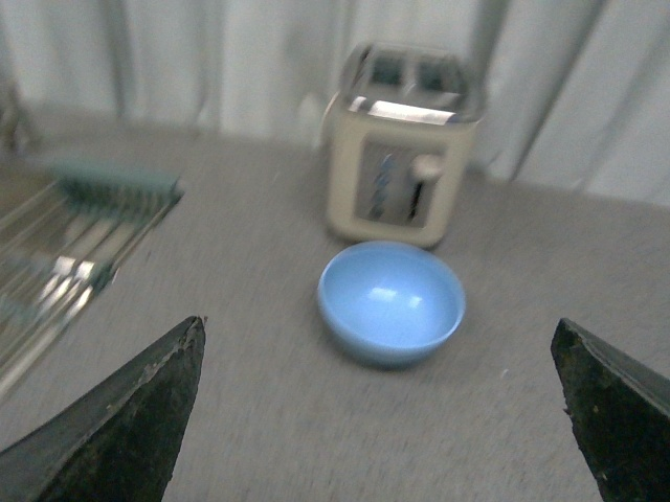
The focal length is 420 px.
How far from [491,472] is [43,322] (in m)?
0.443

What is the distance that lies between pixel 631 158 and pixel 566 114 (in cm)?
13.3

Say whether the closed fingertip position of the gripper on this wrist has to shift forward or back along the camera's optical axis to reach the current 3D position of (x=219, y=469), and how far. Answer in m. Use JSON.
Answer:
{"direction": "forward", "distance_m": 0.210}

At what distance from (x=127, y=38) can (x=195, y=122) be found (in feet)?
0.546

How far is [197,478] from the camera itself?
1.003ft

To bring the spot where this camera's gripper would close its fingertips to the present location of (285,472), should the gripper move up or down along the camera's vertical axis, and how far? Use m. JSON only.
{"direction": "down", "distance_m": 0.144}

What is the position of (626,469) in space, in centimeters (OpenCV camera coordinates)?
(5.4, 3.9, 7.6)

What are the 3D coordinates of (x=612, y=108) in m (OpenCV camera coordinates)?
(0.391, -0.210, 0.582)

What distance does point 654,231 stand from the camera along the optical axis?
24.15 inches

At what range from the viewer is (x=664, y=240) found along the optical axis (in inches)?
23.56

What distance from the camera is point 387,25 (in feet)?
1.955

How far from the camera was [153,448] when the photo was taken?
7.8 centimetres

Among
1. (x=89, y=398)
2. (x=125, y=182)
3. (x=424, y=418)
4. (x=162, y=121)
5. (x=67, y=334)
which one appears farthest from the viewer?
(x=162, y=121)

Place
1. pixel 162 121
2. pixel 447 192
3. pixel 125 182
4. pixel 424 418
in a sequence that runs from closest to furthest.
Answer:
1. pixel 424 418
2. pixel 447 192
3. pixel 125 182
4. pixel 162 121

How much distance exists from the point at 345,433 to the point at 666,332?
15.01 inches

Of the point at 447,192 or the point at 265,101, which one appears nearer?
the point at 447,192

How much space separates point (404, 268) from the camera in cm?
44.8

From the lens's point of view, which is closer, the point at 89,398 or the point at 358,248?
the point at 89,398

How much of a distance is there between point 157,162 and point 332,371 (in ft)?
1.530

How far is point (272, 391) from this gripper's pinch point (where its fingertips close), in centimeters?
28.6

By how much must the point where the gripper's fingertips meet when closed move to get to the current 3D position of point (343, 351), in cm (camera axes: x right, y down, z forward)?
(-0.1, 7.3, 29.9)

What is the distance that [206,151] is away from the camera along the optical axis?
2.293 ft

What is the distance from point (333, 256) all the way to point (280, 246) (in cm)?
6.7

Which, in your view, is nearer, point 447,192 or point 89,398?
point 89,398

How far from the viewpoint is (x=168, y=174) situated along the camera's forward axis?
634 mm

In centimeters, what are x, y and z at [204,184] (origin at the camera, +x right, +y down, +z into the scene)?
(-19.2, -10.7, 61.8)

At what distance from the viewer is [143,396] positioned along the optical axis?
0.073m
